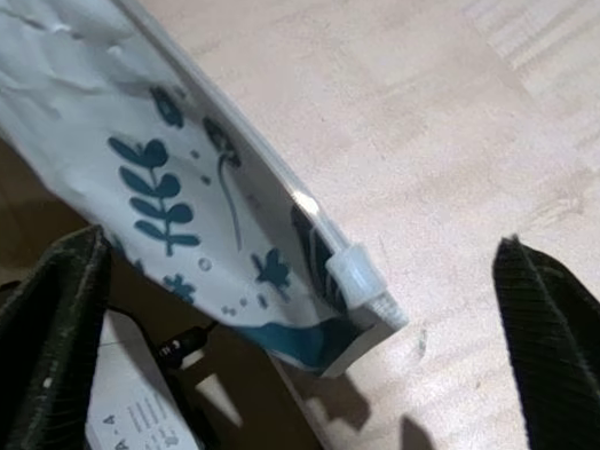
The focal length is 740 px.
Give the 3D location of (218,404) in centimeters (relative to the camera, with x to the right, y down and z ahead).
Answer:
(-11.4, 25.3, 101.9)

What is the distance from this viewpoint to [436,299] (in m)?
0.27

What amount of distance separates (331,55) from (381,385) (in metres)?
0.14

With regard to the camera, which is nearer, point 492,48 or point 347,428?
point 347,428

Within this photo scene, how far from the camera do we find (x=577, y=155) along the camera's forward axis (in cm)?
29.1

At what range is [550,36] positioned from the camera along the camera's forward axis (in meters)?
0.31

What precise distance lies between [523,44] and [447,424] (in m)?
0.16

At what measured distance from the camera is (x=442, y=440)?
24.8 centimetres

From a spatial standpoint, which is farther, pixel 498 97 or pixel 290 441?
pixel 290 441

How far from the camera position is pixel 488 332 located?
26.2 centimetres

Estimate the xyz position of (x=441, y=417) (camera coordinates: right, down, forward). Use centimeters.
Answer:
(4.8, 6.6, 25.1)

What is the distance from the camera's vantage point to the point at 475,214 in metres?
0.28

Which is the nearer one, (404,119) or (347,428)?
(347,428)

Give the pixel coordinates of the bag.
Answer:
[194, 197]

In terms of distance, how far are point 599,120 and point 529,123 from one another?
0.03 meters

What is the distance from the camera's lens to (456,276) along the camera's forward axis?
0.884 ft

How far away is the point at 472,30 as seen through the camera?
310 mm

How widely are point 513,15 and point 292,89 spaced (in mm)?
95
